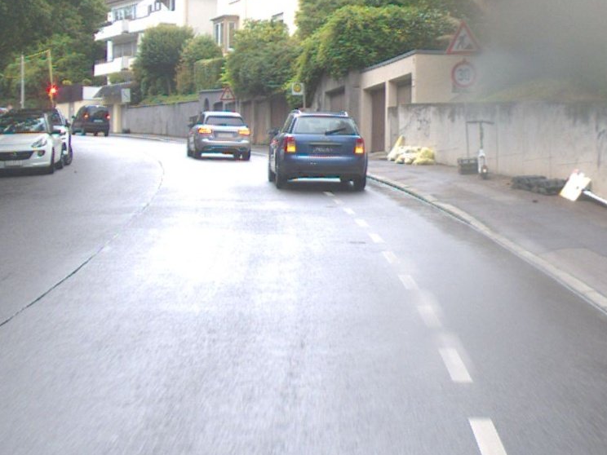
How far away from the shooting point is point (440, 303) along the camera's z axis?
10931 millimetres

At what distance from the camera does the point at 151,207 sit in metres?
20.0

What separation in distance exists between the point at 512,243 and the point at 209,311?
20.0 feet

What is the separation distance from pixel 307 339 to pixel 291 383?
4.36 feet

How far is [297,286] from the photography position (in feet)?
38.3

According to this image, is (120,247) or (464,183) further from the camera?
(464,183)

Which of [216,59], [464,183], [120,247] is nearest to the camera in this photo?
[120,247]

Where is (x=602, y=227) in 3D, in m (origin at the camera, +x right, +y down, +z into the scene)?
(3.85, 0.02, 16.79)

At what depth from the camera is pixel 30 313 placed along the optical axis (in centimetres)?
1011

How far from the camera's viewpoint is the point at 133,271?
41.6ft

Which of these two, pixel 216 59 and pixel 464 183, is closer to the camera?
pixel 464 183

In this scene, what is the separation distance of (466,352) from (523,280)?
3.81m

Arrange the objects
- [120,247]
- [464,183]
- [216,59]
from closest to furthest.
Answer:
[120,247] < [464,183] < [216,59]

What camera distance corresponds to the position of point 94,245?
15134 millimetres

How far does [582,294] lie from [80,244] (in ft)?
19.7

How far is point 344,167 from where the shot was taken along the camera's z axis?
24.4 m

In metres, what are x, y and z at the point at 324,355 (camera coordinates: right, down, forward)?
(0.14, 0.77, 8.45)

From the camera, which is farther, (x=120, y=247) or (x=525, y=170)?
(x=525, y=170)

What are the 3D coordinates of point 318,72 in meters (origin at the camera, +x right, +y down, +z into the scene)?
(0.57, -5.82, 51.89)

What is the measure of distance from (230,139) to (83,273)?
96.1 ft

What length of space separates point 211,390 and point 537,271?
630 cm

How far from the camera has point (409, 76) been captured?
41.9 m

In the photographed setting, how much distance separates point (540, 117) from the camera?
24.3 m
